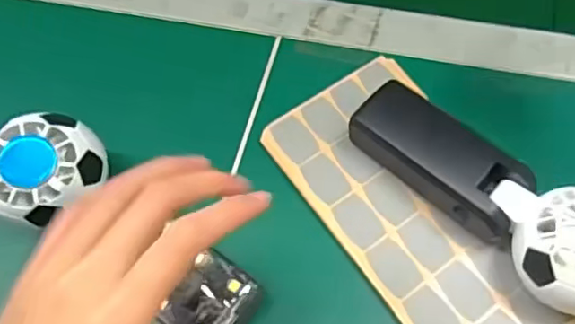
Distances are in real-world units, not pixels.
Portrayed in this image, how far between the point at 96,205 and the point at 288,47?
0.217 m

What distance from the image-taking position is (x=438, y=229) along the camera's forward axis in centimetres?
33.3

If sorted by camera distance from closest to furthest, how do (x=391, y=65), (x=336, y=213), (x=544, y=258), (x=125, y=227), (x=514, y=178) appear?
(x=125, y=227) → (x=544, y=258) → (x=514, y=178) → (x=336, y=213) → (x=391, y=65)

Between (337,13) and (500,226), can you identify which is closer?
(500,226)

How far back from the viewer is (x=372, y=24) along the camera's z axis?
0.417 meters

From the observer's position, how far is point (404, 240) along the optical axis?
335mm

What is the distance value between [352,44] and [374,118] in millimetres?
96

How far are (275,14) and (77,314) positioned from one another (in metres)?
0.274

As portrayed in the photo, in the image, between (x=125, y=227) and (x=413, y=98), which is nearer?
(x=125, y=227)

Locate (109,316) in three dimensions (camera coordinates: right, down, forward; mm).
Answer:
(-58, 51, 211)

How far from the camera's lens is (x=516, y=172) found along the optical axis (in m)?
0.309

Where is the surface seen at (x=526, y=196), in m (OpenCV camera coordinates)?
(0.130, 0.018, 0.301)

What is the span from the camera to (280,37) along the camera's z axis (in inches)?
16.58

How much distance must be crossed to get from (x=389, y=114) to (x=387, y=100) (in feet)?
0.035

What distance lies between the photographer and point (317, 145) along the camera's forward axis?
369 mm

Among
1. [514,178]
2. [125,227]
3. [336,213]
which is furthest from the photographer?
[336,213]

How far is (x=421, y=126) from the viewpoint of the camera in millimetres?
328

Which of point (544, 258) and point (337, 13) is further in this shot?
point (337, 13)

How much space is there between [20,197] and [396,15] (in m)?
0.267

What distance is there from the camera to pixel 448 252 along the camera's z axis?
1.074ft

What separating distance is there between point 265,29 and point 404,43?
0.332 feet

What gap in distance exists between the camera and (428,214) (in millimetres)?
337

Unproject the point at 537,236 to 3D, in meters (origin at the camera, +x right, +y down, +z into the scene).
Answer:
(0.124, 0.036, 0.276)
